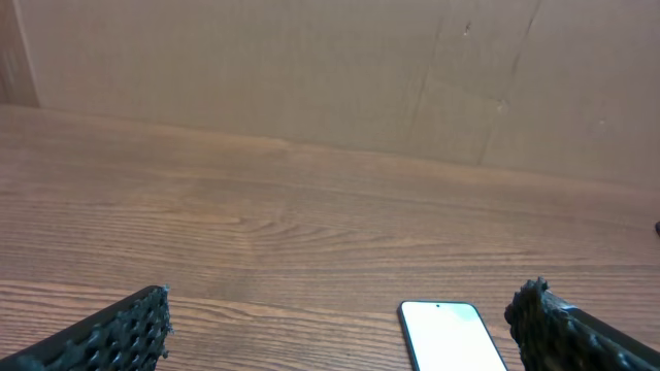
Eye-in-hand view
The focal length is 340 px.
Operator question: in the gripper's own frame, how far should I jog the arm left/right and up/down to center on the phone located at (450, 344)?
Move the gripper 10.1 centimeters to the right and 17.2 centimeters down.
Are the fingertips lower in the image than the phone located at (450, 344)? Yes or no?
No.
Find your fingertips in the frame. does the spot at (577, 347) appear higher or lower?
In the frame, the spot at (577, 347) appears lower than the fingertips.
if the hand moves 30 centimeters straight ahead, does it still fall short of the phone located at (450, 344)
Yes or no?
no
